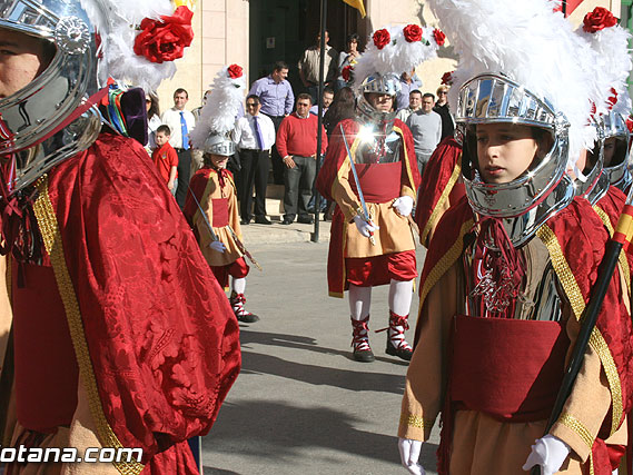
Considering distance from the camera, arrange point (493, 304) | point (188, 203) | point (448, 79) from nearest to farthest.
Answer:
point (493, 304), point (448, 79), point (188, 203)

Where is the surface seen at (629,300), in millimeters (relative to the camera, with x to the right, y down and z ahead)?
(1059, 215, 3052)

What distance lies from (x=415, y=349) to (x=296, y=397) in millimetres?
2780

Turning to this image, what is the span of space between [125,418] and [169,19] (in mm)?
1169

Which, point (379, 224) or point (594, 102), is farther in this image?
point (379, 224)

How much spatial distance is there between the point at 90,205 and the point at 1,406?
0.81 metres

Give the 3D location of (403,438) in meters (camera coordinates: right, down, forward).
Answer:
(0.28, 0.66, 2.95)

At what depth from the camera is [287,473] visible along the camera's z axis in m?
4.51

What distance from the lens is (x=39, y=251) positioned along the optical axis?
2344 millimetres

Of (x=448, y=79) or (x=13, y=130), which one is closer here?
(x=13, y=130)

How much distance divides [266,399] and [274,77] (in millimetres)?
8556

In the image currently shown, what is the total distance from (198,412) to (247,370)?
13.5ft

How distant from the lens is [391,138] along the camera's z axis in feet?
23.0

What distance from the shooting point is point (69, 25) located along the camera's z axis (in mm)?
2386

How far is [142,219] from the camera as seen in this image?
222cm

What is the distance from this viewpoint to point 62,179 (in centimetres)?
230

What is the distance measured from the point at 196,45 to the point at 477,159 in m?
11.6

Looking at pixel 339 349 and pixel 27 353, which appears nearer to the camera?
pixel 27 353

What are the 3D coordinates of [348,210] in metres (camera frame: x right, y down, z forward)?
(0.24, -0.20, 6.77)

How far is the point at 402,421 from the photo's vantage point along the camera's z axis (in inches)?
117

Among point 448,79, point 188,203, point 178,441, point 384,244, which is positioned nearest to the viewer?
point 178,441

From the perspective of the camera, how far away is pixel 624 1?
18.6 m

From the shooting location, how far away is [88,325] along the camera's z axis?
217 cm
